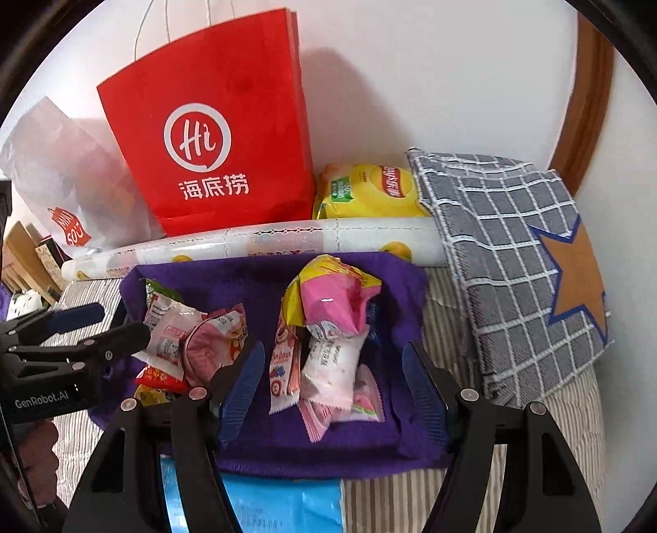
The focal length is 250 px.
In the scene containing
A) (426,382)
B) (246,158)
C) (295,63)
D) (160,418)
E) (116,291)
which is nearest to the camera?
(160,418)

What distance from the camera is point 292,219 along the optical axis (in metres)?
0.297

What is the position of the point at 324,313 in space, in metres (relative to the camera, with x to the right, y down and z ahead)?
(-0.006, 0.024, 0.176)

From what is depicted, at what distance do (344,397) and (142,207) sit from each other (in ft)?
1.233

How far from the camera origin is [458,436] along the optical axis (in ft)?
0.197

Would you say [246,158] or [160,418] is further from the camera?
[246,158]

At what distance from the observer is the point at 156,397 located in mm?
164

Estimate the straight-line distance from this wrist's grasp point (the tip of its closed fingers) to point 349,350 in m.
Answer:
0.067

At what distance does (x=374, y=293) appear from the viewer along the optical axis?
0.688 feet

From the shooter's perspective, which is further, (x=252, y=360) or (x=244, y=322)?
(x=244, y=322)

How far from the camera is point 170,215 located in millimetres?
286

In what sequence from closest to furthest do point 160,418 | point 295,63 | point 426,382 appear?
point 160,418 < point 426,382 < point 295,63

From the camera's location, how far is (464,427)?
0.199ft

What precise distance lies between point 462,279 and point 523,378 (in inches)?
4.45

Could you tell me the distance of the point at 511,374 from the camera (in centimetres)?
16.9

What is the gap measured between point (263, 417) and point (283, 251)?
0.164 meters

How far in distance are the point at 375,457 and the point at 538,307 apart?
22.7 cm

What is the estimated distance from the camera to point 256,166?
0.236 m

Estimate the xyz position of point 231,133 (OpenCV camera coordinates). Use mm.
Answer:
(-100, -143, 203)

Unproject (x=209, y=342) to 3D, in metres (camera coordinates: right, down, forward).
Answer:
(-0.100, 0.051, 0.182)

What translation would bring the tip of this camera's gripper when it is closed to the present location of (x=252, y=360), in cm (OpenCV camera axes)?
(-3.5, -0.3, -3.2)

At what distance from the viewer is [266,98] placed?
0.175m

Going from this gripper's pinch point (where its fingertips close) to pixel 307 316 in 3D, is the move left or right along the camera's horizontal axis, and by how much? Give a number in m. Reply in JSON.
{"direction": "left", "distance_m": 0.020}

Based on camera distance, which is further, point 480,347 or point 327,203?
point 327,203

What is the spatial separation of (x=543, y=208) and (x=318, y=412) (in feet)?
1.212

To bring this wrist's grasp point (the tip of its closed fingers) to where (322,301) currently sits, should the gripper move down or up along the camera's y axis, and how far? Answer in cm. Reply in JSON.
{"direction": "up", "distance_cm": 2.1}

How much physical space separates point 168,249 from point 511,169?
1.577ft
